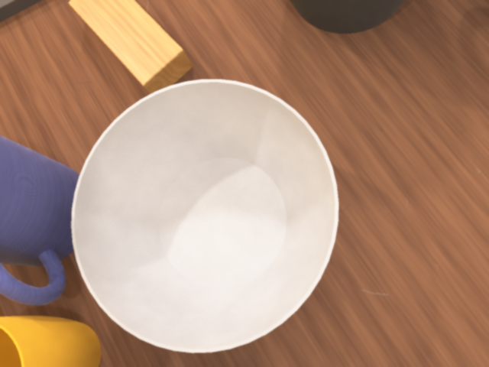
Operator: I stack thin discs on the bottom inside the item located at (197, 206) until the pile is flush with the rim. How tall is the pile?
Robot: 5.4 cm
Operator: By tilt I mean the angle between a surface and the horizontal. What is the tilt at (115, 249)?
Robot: 60 deg
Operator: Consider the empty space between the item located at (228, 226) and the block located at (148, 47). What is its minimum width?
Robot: 3.7 cm
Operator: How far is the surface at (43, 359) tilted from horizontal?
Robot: 89 deg
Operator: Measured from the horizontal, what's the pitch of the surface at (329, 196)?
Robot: 75 deg
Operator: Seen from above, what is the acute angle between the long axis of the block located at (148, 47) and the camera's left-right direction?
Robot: 49 deg
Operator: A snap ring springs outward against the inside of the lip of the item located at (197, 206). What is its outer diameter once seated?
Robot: 14.7 cm
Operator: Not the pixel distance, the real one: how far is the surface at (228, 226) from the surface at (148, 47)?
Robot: 13.6 cm
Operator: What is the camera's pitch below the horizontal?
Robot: 73 deg
